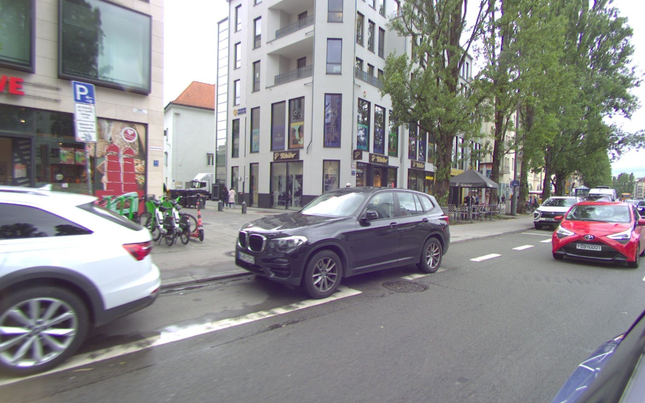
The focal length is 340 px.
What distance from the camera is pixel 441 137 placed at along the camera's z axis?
17.7 meters

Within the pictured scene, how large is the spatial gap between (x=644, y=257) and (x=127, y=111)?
1775cm

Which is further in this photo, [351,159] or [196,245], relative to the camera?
[351,159]

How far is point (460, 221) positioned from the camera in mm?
18566

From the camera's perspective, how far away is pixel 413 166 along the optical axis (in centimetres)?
2936

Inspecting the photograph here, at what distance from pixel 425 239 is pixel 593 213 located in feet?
21.1

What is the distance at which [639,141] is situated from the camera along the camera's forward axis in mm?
34768

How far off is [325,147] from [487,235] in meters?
12.2

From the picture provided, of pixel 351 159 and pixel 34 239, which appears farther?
pixel 351 159

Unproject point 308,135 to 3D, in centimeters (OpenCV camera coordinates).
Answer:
(-98, -438, 2328)

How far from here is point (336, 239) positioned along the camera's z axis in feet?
16.9

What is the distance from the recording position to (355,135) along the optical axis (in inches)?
918

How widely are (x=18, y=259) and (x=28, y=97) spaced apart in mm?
12700

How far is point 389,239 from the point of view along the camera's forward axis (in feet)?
19.2

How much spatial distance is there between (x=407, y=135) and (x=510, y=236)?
16549 mm

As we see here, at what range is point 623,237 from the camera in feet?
25.0

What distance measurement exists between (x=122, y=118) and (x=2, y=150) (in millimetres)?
7004

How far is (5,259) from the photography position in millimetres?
2674

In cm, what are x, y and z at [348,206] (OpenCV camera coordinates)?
(56, 10, 751)

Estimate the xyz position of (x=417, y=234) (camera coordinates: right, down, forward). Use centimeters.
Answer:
(181, 59, 651)

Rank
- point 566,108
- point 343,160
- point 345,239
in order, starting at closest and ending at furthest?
point 345,239 → point 343,160 → point 566,108

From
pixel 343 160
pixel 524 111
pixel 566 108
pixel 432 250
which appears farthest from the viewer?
pixel 524 111

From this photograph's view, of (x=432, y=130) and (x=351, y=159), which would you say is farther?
(x=351, y=159)
